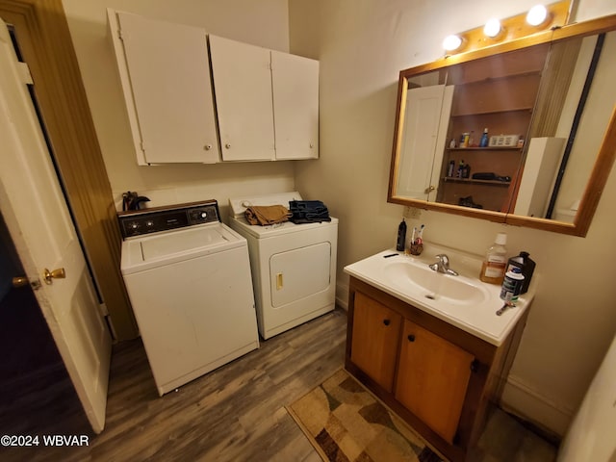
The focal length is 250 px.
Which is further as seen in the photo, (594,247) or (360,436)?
(360,436)

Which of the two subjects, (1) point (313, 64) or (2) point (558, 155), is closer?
(2) point (558, 155)

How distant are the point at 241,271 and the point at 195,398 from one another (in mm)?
846

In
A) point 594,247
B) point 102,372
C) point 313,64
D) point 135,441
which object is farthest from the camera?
point 313,64

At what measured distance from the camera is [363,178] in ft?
6.52

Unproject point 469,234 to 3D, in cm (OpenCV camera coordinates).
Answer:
(94, 2, 144)

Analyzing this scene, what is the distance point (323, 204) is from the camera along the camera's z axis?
2186 mm

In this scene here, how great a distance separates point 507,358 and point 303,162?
2.12 metres

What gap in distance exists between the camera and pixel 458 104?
52.6 inches

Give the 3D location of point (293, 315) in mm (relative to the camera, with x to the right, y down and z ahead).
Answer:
(-128, 720, 2109)

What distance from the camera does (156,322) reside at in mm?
1442

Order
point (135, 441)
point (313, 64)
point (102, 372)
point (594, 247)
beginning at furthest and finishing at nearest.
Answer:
point (313, 64), point (102, 372), point (135, 441), point (594, 247)

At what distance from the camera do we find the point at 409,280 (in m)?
1.54

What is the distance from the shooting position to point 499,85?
3.91ft

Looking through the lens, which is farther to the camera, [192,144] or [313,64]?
[313,64]

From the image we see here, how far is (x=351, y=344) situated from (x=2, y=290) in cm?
366

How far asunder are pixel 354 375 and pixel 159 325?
1.30 m

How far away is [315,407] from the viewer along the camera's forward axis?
4.94ft

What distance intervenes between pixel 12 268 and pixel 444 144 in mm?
4515

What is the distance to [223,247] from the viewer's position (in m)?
1.57

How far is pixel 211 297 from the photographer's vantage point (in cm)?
160

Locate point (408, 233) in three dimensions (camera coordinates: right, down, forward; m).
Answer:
(0.71, 0.02, 1.74)

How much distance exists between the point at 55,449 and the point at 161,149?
1755 mm
